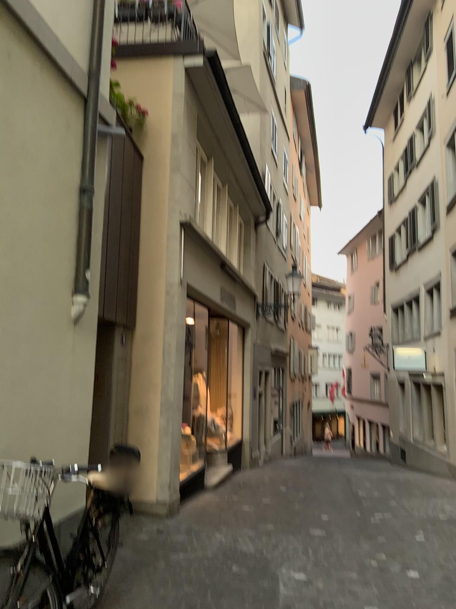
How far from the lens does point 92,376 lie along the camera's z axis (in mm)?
4156

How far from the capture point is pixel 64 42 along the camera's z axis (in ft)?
12.2

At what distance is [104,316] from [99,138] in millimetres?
1446

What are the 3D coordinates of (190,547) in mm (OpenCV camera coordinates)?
(-368, 2306, 4805)

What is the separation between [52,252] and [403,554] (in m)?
4.20

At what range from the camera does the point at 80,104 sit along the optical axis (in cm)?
399

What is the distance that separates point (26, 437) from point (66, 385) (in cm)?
60

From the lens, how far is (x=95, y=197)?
4.07 m

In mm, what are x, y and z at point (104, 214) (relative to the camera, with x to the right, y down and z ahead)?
(-1027, -730, 4195)

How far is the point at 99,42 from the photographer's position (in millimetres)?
4094

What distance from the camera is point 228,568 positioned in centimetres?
442

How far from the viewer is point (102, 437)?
4277 mm

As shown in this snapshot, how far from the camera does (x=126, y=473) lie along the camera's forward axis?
3.94 m

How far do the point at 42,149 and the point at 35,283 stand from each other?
2.97 ft

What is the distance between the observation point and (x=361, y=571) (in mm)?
4508

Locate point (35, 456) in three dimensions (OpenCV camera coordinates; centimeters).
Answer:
(-124, 99, 326)
